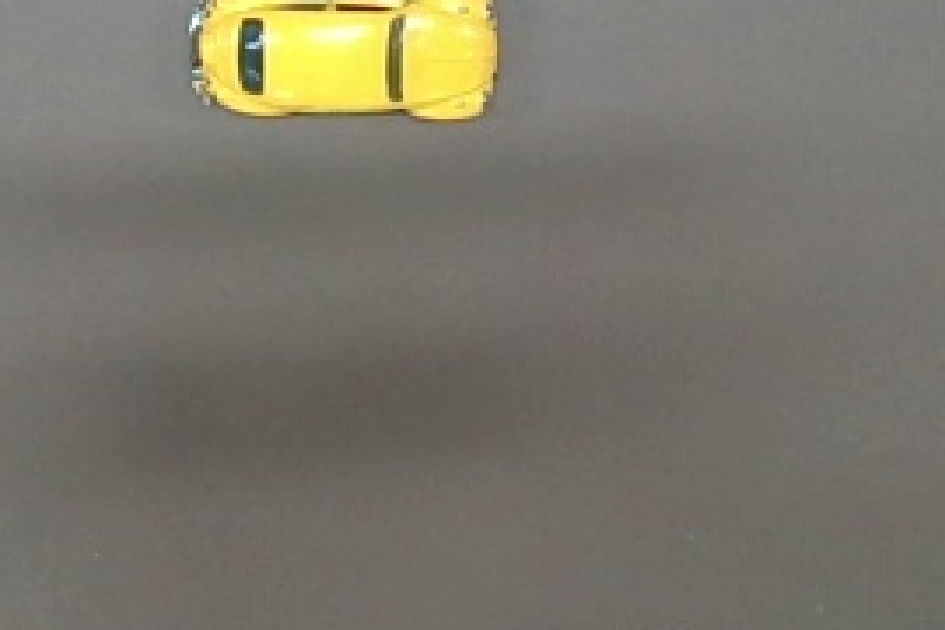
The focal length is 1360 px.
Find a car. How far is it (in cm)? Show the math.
Position in the image: (281, 50)
Endpoints: (190, 52), (498, 52)
Size in the image = 498 - 190 = 308 px
Physical size ~ 10.9 cm
Distance = focal length * physical size / size in the image = 1360 * 10.9 / 308 = 48.1 cm
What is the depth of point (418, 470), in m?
0.531
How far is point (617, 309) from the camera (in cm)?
51.8
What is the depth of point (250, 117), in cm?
50.6
